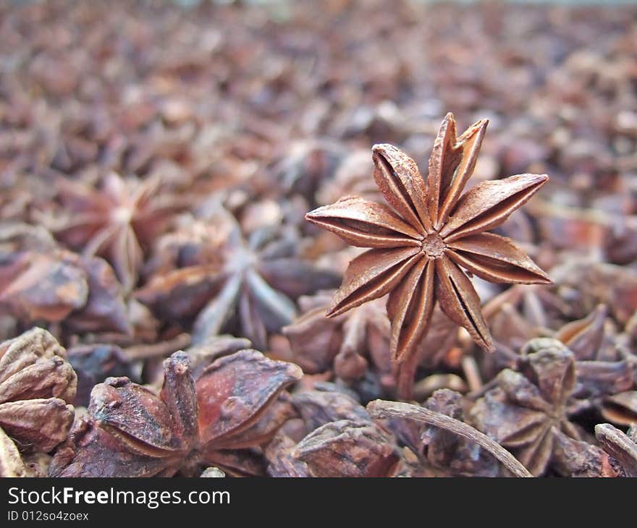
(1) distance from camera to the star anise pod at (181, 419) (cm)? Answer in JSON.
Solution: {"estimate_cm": 11.1}
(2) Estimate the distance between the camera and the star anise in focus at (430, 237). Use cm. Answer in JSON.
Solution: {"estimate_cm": 11.3}
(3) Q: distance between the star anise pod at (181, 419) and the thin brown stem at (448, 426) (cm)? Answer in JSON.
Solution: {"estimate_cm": 2.9}
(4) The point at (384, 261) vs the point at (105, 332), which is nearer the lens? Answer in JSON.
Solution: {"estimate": "point at (384, 261)"}
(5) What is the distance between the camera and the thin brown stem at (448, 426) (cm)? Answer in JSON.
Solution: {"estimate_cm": 10.8}
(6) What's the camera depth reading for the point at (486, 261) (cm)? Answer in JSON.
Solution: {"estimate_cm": 11.3}
